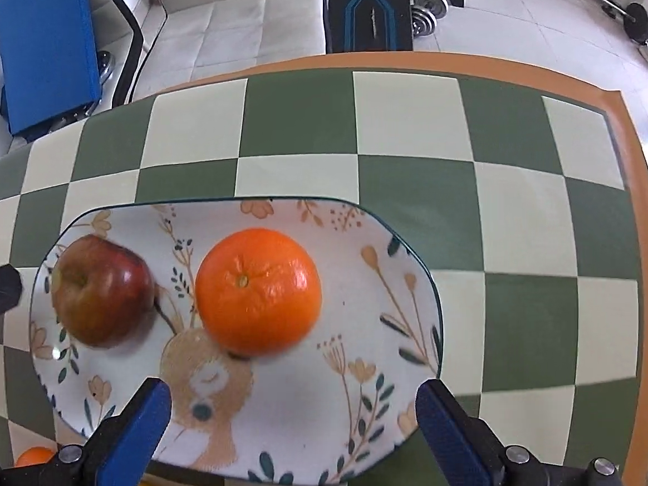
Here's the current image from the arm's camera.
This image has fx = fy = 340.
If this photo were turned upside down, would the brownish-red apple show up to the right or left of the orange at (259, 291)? right
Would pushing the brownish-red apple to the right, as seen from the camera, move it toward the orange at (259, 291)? yes
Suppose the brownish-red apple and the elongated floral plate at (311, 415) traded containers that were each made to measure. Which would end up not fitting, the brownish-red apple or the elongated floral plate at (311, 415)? the elongated floral plate
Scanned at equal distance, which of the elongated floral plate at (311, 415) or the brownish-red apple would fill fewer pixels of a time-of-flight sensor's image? the brownish-red apple
